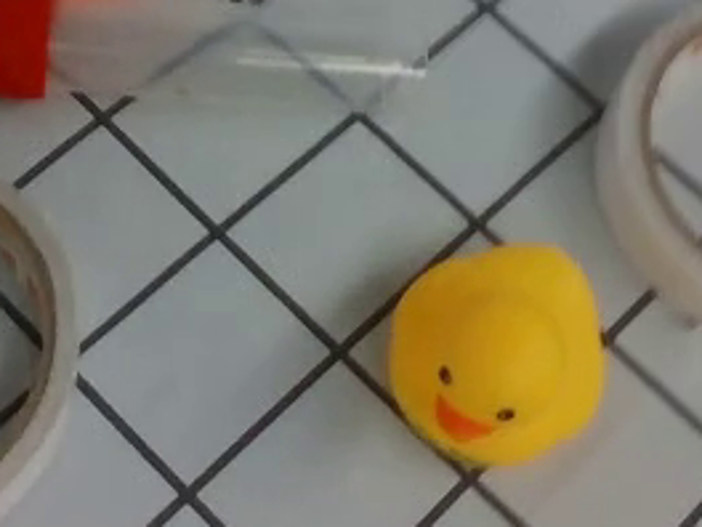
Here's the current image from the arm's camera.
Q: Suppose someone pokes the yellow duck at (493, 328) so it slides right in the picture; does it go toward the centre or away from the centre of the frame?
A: away from the centre
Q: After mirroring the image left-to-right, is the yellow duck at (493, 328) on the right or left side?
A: left
